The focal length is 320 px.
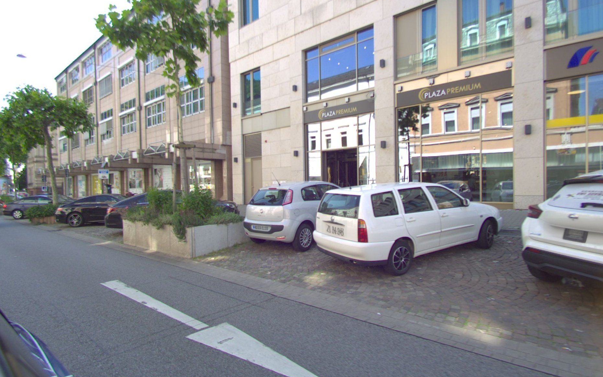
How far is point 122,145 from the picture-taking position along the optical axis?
1208 inches

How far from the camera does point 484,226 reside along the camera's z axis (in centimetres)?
632

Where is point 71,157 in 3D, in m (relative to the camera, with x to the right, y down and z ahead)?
(-30.00, -3.89, 41.45)

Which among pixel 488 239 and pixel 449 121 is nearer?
pixel 488 239

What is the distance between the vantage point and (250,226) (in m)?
7.31

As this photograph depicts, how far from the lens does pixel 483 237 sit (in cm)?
636

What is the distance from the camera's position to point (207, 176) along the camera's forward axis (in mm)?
23387

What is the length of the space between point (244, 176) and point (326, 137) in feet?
89.4

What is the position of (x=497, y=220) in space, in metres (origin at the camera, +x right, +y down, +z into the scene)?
(3.90, 0.61, 6.51)

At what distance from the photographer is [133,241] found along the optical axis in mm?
8985

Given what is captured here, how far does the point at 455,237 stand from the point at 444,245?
1.18 ft

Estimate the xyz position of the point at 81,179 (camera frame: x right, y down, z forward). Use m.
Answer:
(-28.01, -1.11, 40.64)

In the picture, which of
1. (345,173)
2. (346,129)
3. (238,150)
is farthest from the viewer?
(346,129)

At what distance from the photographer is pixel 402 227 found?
5.21 m

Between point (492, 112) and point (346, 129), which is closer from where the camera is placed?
point (492, 112)

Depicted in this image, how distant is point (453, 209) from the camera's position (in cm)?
598

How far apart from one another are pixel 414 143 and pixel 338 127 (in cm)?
3119

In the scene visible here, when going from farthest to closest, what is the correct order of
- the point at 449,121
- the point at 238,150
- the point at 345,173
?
the point at 449,121 > the point at 238,150 > the point at 345,173

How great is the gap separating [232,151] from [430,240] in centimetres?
1626

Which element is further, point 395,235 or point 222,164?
point 222,164

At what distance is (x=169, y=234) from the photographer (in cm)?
765

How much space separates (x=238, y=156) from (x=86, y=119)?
883 cm

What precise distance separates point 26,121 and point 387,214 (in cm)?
1956
